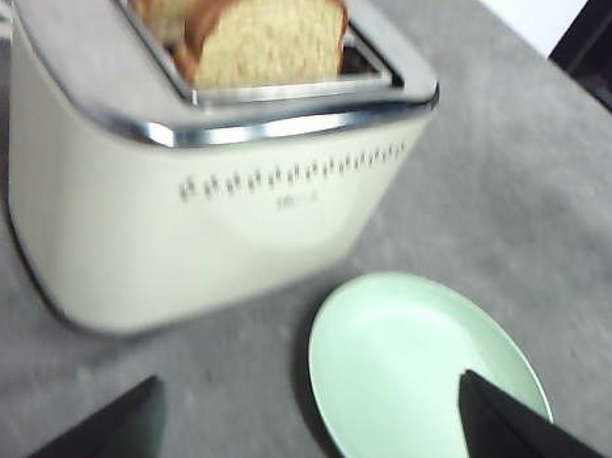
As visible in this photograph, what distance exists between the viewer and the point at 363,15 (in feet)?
1.416

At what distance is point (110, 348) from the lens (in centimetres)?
39.5

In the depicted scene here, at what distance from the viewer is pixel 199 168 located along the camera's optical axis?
0.297 m

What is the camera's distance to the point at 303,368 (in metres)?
0.438

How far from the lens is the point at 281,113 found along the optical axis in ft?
1.041

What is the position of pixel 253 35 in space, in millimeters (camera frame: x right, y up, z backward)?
(-28, 104, -323)

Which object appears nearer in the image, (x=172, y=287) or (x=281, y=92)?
(x=281, y=92)

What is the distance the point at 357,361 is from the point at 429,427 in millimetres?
71

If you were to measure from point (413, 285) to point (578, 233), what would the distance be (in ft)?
1.002

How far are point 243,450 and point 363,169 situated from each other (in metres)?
0.198

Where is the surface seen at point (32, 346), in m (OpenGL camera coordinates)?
(-0.172, -0.074, -0.377)

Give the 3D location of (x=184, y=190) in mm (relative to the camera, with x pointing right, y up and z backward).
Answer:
(-62, 20, -303)

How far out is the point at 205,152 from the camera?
0.953ft

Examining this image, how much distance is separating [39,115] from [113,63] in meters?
0.051

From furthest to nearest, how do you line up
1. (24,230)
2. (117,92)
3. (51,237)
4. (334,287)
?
1. (334,287)
2. (24,230)
3. (51,237)
4. (117,92)

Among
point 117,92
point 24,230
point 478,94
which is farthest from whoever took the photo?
point 478,94

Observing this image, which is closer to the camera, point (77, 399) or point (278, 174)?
point (278, 174)

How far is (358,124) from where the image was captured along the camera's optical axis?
347 millimetres

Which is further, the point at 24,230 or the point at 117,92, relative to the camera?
the point at 24,230

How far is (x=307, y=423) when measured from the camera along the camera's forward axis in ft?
1.336

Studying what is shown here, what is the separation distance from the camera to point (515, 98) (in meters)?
0.900

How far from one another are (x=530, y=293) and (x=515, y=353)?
4.60 inches

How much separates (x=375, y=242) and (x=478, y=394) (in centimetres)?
46.1
